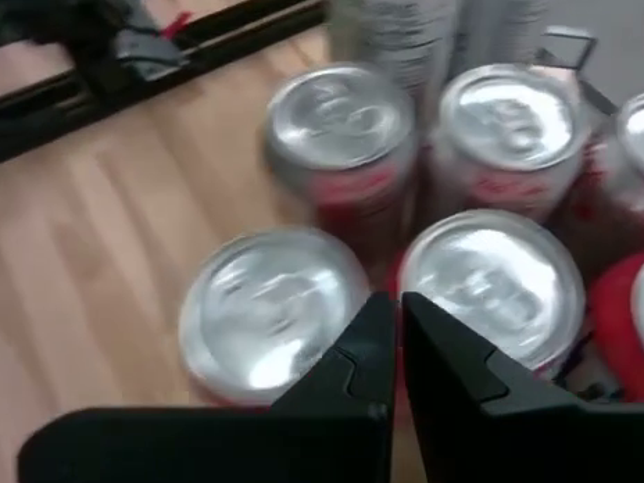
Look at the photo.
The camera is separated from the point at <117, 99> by 54cm.
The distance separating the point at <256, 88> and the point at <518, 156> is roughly 45cm.
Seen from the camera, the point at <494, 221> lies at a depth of 15cm.
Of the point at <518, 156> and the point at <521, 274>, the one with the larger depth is the point at <518, 156>.
